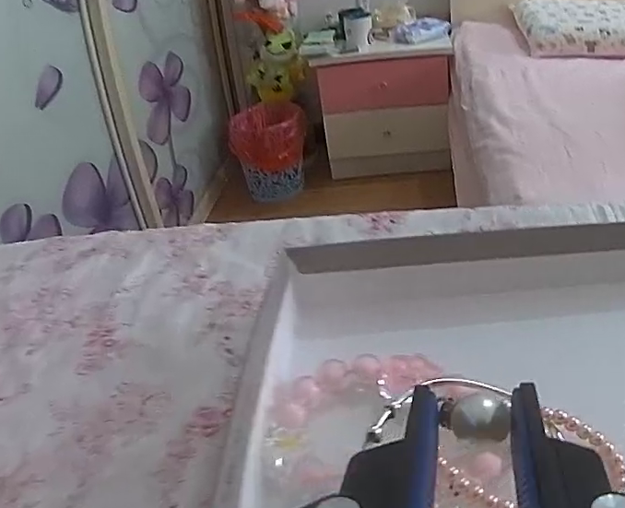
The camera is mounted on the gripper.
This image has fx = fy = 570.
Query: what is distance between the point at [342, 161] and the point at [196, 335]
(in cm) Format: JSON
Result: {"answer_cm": 173.9}
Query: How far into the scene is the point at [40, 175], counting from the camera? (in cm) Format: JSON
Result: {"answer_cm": 114.3}
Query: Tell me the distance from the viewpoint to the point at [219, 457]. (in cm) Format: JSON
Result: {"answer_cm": 21.3}
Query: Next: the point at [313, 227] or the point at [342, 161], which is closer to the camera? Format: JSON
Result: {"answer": "point at [313, 227]"}
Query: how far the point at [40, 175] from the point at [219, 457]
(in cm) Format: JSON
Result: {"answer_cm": 111.9}
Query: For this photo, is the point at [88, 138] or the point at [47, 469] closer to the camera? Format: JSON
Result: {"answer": "point at [47, 469]"}
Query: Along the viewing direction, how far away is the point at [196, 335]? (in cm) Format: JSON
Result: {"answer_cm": 28.0}
